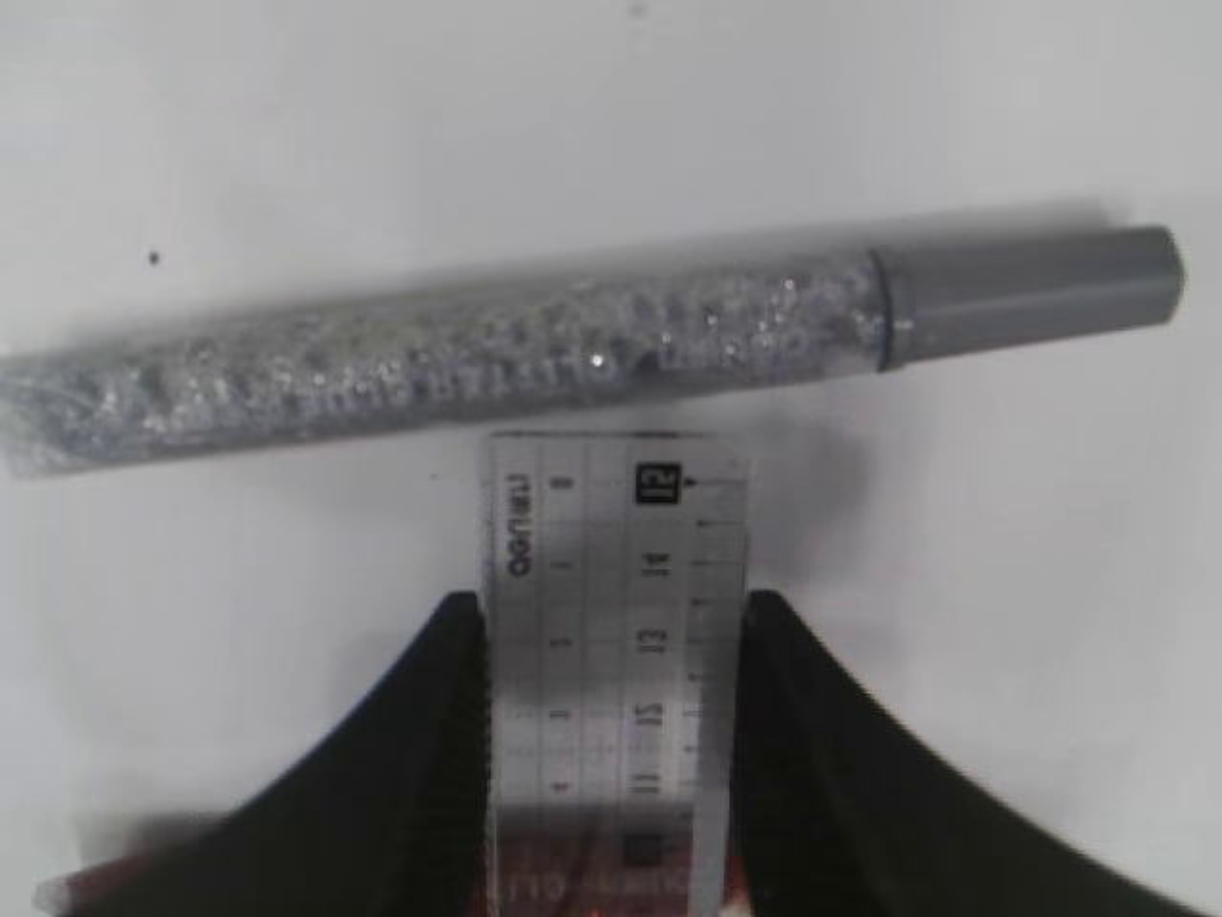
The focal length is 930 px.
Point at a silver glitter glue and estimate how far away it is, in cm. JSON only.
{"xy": [480, 362], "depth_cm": 9.8}
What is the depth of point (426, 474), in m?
0.115
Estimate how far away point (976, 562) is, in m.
0.124
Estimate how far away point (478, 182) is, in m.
0.103
